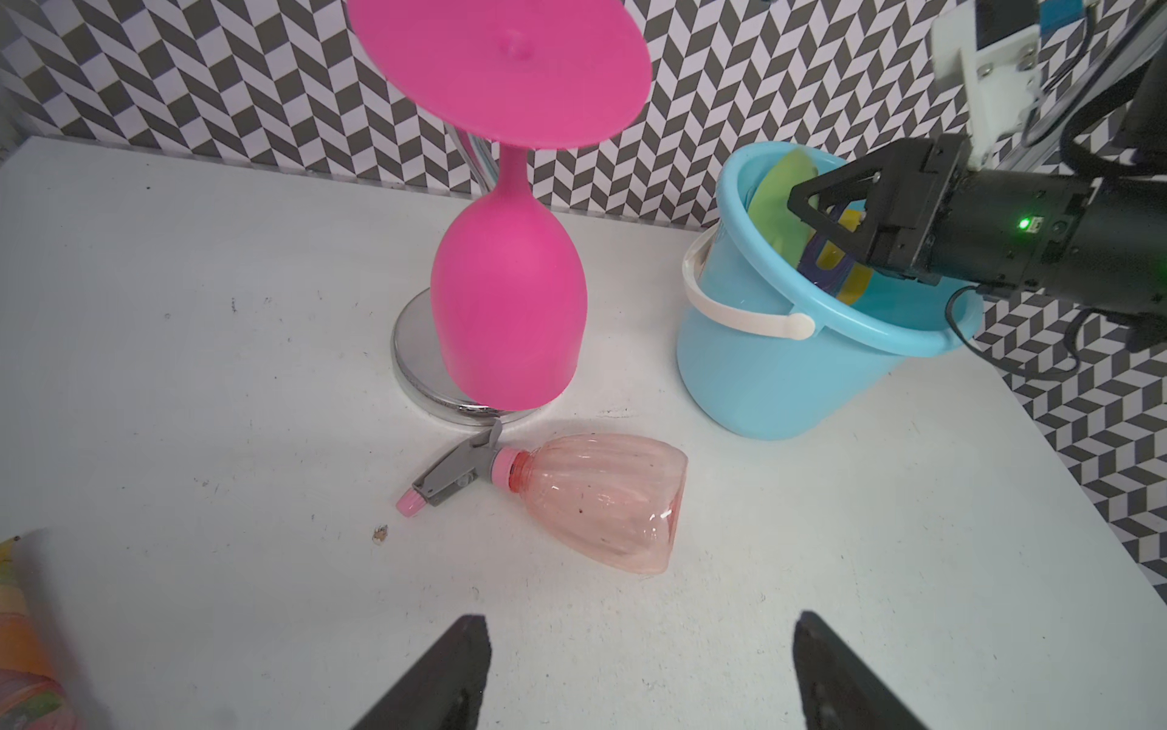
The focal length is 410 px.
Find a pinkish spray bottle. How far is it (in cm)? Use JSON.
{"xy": [600, 506], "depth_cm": 27.0}
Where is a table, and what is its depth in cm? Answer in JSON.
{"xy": [189, 284], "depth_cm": 35.3}
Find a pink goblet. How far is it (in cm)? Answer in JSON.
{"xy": [506, 302], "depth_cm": 18.1}
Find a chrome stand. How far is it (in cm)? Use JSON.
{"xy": [417, 372], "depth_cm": 34.2}
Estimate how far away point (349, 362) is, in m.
0.350
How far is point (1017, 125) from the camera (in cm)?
24.6
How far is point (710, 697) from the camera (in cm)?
28.3
